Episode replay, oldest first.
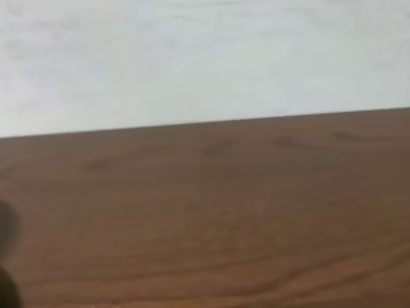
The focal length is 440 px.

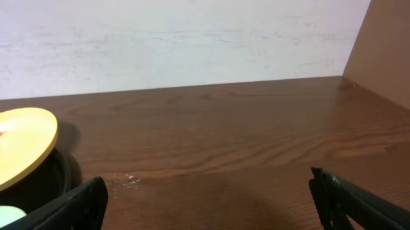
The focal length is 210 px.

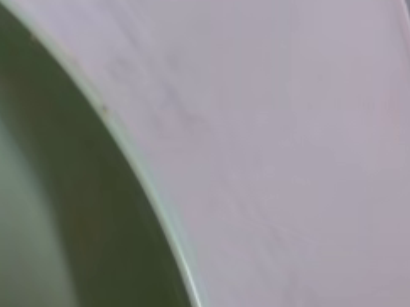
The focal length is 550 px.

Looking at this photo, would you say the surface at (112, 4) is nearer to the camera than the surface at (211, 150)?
yep
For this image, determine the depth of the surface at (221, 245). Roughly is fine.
61 centimetres
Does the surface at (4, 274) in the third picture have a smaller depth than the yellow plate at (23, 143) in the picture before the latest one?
yep
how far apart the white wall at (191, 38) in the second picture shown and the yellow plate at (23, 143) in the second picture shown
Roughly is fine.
42 centimetres
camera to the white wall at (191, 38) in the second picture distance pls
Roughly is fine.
54 centimetres
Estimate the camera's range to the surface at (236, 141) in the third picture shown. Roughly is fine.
52 centimetres
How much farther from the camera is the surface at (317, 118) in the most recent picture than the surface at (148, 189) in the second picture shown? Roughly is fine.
20 centimetres
